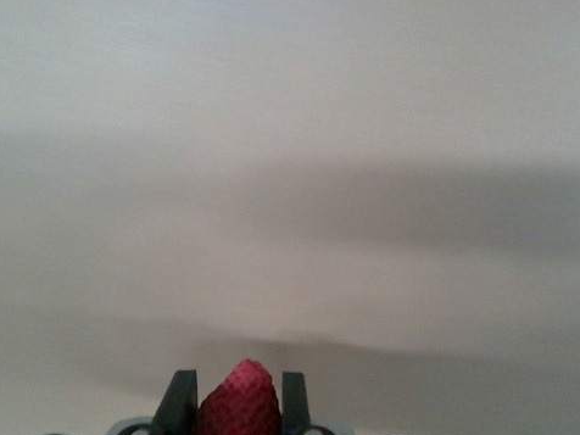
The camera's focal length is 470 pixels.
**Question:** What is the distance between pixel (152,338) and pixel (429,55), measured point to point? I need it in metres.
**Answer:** 0.155 m or so.

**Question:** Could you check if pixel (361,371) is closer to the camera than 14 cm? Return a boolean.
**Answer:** False

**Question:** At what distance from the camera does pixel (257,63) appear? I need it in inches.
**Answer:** Its depth is about 6.7 in.

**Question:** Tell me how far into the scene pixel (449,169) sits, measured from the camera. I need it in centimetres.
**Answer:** Close to 17.1 cm.

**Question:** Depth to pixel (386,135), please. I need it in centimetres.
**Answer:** I'd estimate 17.1 cm.

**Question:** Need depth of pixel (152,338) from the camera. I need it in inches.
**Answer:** It's about 7.8 in away.

